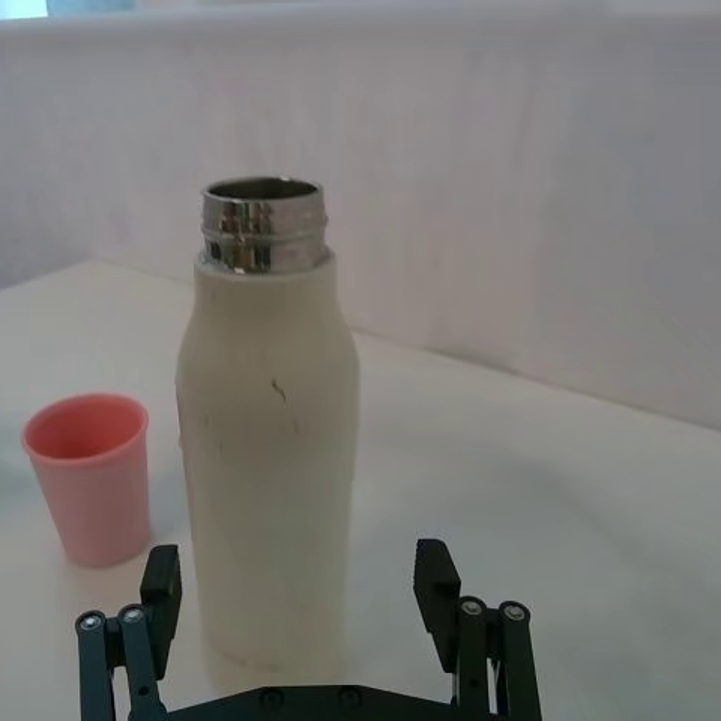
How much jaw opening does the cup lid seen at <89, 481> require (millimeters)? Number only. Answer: 57
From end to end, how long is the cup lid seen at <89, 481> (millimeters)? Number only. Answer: 99
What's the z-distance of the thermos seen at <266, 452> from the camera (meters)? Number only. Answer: 0.200
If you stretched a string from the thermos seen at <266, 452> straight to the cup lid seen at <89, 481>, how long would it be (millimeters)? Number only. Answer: 141
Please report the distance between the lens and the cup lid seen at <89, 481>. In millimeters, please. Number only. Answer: 302
